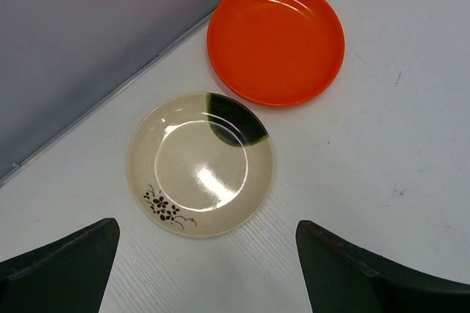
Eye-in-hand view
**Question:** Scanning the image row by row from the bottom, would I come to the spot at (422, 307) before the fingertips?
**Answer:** Yes

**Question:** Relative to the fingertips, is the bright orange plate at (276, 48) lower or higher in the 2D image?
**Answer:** Higher

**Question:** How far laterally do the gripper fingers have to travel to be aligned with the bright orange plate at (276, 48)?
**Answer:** Right by 6.9 cm

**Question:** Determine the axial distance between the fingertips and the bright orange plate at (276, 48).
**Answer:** 25.8 cm

